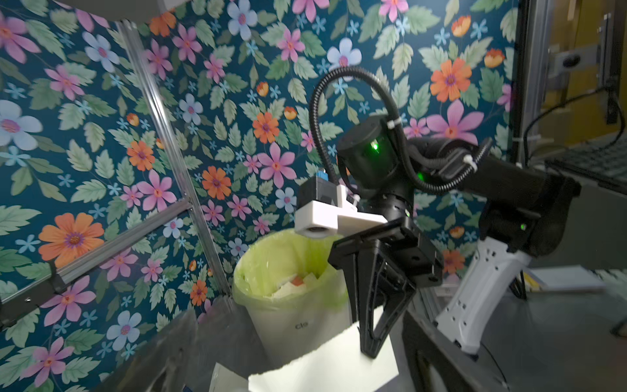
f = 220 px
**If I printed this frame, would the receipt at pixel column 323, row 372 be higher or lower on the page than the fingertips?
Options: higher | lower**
lower

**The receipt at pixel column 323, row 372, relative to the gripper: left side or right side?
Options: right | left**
right

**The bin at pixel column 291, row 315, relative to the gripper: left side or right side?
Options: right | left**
left

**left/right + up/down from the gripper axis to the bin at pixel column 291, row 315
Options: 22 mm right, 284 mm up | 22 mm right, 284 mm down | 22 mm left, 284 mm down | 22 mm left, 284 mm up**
22 mm left, 284 mm down

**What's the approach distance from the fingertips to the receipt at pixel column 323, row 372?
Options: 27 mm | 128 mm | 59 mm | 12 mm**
27 mm

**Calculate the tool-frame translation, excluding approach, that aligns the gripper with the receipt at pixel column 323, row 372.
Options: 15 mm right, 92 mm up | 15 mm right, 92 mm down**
15 mm right, 92 mm down

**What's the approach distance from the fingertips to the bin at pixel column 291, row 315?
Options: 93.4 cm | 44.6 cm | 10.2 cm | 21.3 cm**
21.3 cm

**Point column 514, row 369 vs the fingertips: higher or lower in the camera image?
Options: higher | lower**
lower

